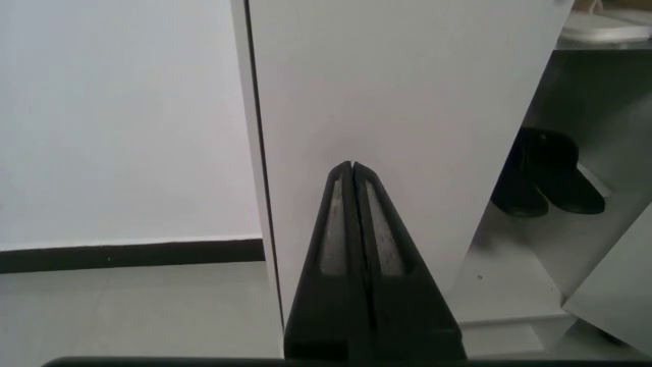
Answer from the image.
the surface at <59, 317> / the closed door seen at <387, 102> distance: 70.8 cm
the surface at <420, 98> / the surface at <619, 264> distance: 37.6 cm
the surface at <213, 77> / the surface at <394, 169> distance: 31.6 cm
the surface at <493, 238> / the surface at <111, 319> distance: 70.9 cm
